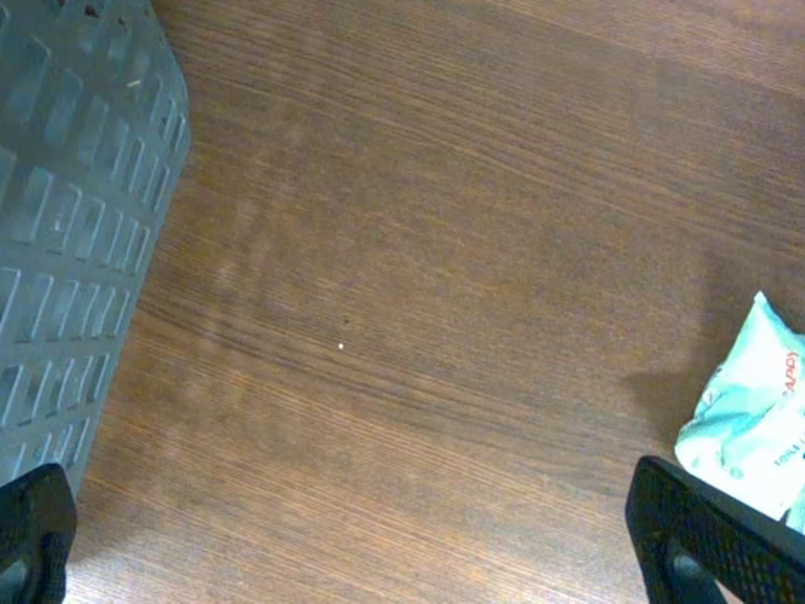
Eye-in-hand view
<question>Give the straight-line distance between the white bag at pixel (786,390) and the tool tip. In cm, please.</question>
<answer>31.1</answer>
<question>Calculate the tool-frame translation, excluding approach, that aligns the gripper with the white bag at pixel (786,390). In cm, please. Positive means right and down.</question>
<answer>(23.3, 10.7)</answer>
